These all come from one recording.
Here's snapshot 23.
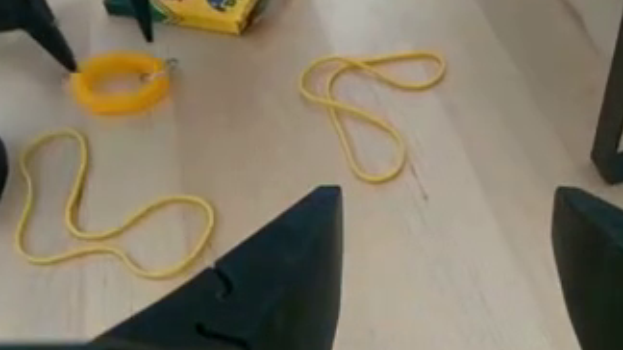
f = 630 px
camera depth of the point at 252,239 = 3.3 inches.
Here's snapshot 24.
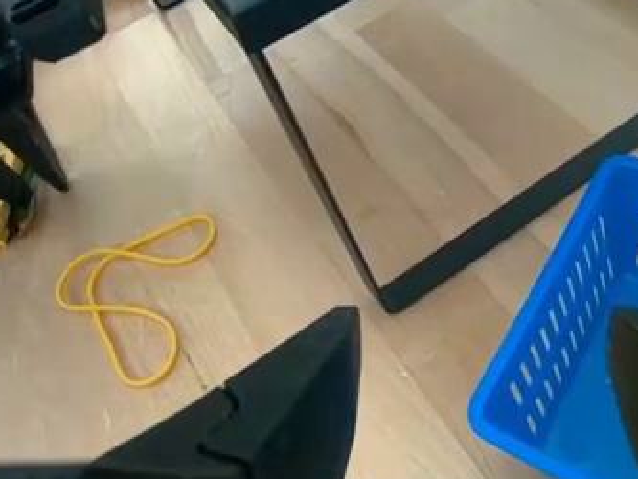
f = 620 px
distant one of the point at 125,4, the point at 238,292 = The point at 125,4.
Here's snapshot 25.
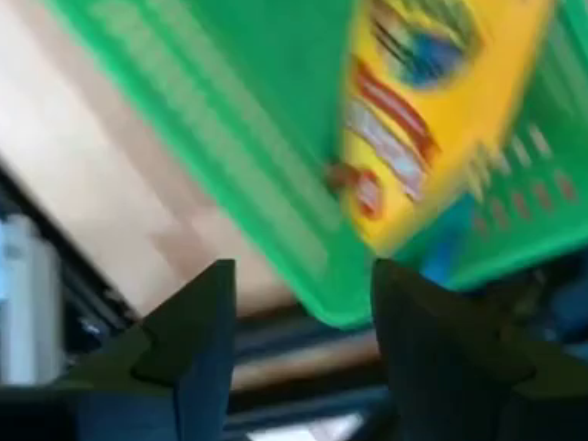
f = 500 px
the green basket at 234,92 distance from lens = 7.1 inches.
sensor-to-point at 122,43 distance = 5.7 inches.
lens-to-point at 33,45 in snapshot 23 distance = 16.2 inches.
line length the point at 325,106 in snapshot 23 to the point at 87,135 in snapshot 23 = 5.2 inches.
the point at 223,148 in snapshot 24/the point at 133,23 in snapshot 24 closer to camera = The point at 223,148 in snapshot 24.
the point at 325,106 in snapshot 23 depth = 13.4 inches.
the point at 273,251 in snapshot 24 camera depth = 12.1 inches.
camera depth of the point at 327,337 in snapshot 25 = 9.8 inches.
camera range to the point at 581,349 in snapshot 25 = 8.6 inches.
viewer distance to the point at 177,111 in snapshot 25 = 6.1 inches.
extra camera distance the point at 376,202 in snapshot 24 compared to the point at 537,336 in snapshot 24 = 4.5 inches.
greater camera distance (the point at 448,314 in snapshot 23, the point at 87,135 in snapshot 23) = The point at 87,135 in snapshot 23.
